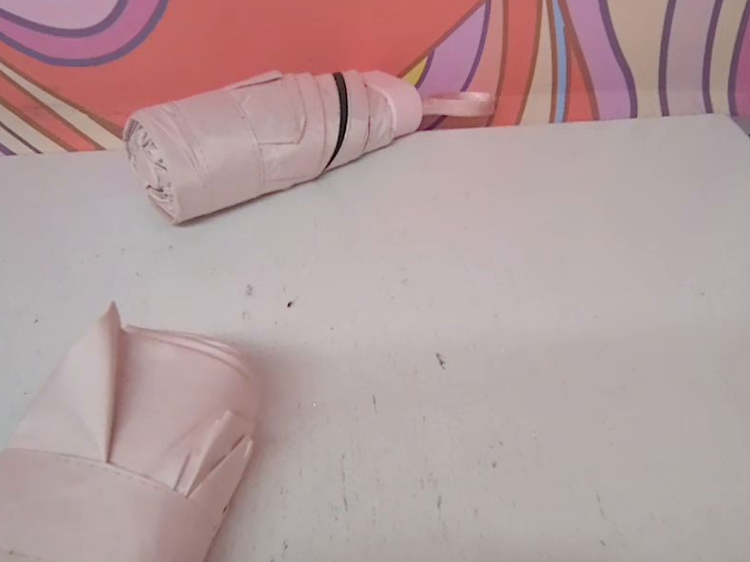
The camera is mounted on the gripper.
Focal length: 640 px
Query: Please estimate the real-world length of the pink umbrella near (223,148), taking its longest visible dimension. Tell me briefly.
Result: Roughly 164mm at its longest.
